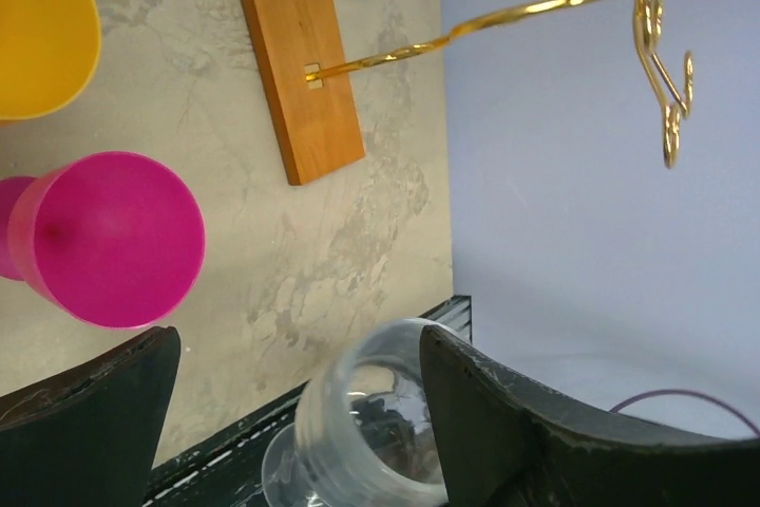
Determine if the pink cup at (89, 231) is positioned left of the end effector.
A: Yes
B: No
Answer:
A
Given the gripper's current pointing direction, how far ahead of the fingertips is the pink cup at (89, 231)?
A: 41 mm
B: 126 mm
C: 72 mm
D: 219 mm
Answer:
B
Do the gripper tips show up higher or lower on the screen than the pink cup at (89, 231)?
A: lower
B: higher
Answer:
A
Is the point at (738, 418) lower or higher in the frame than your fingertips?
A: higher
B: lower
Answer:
B
